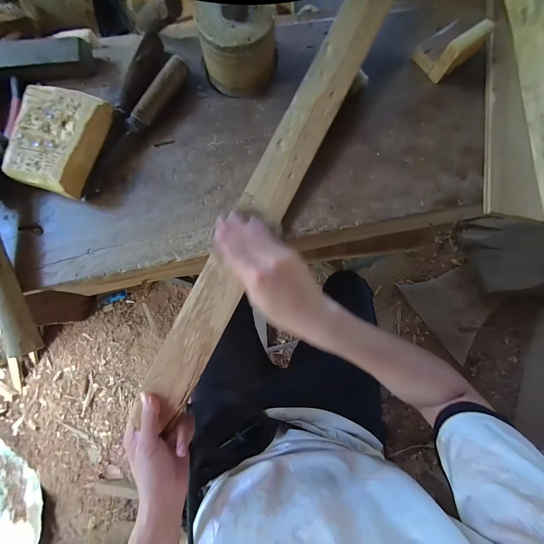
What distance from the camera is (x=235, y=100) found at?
1.219 ft

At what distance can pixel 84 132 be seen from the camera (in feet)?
1.04

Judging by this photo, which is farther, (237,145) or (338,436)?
(338,436)

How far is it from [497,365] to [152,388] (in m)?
1.29

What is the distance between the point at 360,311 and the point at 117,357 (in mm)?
995

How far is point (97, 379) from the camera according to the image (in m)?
1.05

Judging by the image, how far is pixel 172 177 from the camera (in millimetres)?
354

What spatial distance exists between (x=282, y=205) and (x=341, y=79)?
0.20 metres

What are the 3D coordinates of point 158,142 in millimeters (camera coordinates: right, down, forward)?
(-162, -185, 356)

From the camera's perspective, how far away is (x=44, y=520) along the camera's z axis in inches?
41.55

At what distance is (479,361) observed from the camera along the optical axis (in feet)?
3.33

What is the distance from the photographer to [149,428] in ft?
0.98

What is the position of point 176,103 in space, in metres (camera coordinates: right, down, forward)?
(-0.139, -0.245, 0.362)

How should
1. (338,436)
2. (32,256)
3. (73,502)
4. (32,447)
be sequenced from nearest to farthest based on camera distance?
(32,256) < (338,436) < (73,502) < (32,447)

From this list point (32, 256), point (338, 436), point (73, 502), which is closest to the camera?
point (32, 256)

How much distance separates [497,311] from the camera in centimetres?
101.6

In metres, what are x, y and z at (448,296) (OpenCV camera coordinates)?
(0.742, 0.104, 1.047)

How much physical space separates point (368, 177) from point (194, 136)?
25.8cm

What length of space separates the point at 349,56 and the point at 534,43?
0.872 feet

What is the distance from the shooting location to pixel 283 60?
1.275 feet

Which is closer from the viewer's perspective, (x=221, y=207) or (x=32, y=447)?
(x=221, y=207)

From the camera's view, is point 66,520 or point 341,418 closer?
point 341,418

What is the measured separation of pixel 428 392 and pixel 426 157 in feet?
1.06
